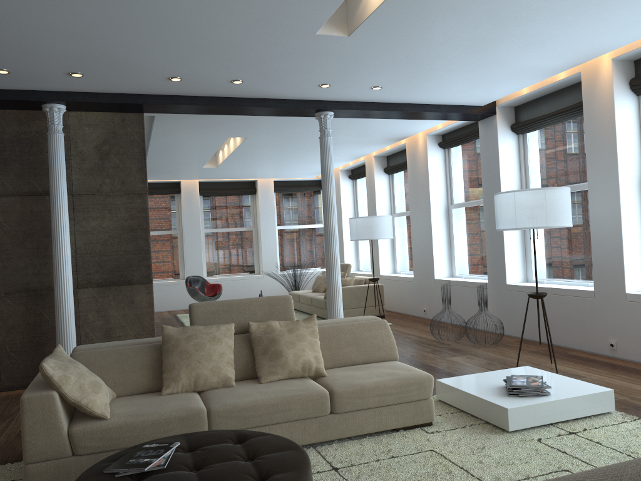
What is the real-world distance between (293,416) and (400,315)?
644 centimetres

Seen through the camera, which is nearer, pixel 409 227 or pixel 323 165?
pixel 323 165

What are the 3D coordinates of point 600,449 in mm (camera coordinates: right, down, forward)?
(1647, 1231, 3263)

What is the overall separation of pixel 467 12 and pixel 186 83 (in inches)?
110

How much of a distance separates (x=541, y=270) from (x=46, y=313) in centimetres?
584

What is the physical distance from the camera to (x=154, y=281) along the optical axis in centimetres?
1301

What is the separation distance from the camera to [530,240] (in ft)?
23.7

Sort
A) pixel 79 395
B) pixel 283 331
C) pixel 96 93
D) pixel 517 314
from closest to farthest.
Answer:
pixel 79 395 → pixel 283 331 → pixel 96 93 → pixel 517 314

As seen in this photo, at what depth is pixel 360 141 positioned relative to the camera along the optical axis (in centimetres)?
923

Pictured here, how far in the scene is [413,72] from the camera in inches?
219

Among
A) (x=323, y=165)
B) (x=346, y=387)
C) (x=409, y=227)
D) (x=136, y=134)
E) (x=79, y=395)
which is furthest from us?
(x=409, y=227)

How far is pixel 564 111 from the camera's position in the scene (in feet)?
20.9

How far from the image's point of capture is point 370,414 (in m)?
3.69

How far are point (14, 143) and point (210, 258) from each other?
7832 mm

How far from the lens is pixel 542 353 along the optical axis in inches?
239

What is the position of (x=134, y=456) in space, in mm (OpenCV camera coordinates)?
(-869, 1010, 2592)

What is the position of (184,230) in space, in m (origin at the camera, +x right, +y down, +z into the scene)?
(-3.16, -0.24, 12.95)

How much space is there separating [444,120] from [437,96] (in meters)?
1.40

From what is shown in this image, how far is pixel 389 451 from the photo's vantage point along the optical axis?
3430 mm

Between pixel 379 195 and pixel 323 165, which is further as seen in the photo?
pixel 379 195

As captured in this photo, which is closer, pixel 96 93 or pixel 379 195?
pixel 96 93

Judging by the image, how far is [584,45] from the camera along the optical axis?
5052 mm

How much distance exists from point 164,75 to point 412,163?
16.9ft
